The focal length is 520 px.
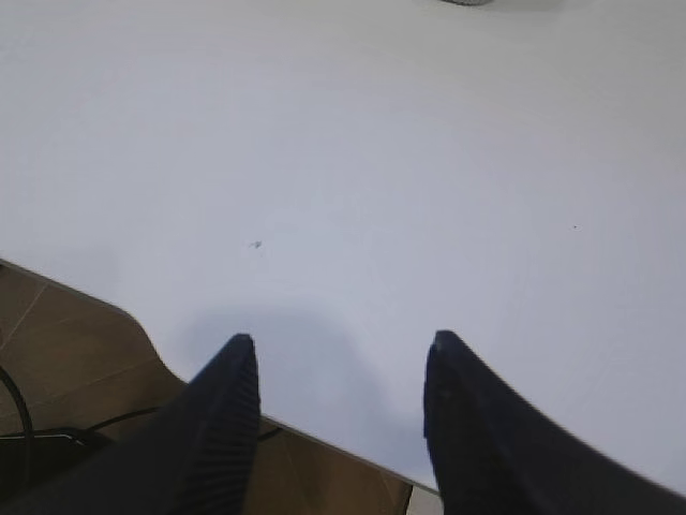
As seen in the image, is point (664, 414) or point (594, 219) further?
point (594, 219)

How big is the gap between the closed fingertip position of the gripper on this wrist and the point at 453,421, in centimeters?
3.3

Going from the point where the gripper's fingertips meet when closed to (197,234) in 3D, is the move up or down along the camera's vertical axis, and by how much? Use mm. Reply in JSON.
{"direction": "up", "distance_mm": 27}

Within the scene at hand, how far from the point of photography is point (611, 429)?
1.010 ft

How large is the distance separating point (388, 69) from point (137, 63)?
0.199 metres

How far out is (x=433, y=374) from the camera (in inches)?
4.37

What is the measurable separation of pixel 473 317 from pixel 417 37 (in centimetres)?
25.2

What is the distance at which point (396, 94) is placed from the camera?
0.421 metres

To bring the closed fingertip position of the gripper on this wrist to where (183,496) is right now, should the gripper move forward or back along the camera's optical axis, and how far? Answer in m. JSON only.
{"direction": "back", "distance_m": 0.054}

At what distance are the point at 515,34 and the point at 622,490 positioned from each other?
0.465 m

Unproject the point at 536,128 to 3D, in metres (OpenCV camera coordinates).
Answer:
(0.150, -0.085, 0.414)

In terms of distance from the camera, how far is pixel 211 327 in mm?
321

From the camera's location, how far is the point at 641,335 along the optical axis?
338mm

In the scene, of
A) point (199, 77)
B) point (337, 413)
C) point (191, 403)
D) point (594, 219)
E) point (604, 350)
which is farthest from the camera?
point (199, 77)

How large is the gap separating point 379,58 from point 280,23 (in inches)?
3.59

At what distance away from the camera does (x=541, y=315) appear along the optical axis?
33.9 cm

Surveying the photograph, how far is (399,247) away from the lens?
0.357m

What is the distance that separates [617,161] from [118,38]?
404 millimetres

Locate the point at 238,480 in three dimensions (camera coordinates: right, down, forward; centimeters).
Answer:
(-2.0, 4.6, 9.9)

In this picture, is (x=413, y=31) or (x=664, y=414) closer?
(x=664, y=414)

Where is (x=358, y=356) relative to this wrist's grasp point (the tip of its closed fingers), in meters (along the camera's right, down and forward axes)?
(0.009, 0.047, 0.199)

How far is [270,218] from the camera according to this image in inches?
14.20

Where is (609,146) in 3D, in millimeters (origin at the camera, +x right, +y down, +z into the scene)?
(204, -70, 410)

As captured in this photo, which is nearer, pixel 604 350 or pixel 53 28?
pixel 604 350

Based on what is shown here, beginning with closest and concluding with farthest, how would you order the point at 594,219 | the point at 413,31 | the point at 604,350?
the point at 604,350, the point at 594,219, the point at 413,31

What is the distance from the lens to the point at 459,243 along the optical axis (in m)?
0.361

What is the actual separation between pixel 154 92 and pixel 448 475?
0.379 m
